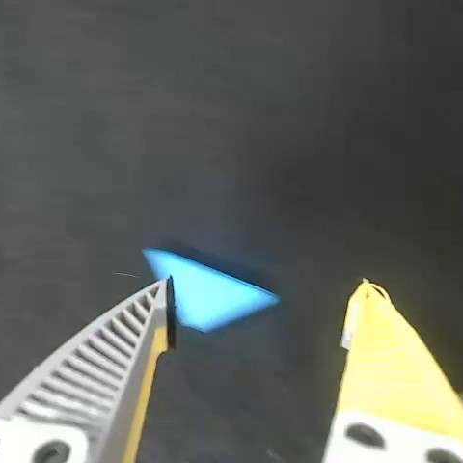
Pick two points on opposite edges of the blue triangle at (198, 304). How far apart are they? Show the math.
True span ≈ 2.4 cm
Endpoints: (189, 327), (213, 268)
Span in the image = √((213 - 189)² + (327 - 268)²) = 64 px
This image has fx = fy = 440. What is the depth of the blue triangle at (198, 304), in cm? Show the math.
Distance from the camera = focal length · true span / span in the image = 440 · 2.4 / 64 = 16.5 cm
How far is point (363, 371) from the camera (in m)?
0.09
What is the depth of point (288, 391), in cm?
17.0
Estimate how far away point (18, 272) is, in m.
0.19
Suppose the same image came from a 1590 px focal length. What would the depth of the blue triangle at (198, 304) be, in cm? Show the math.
Distance from the camera = focal length · true span / span in the image = 1590 · 2.4 / 64 = 59.6 cm
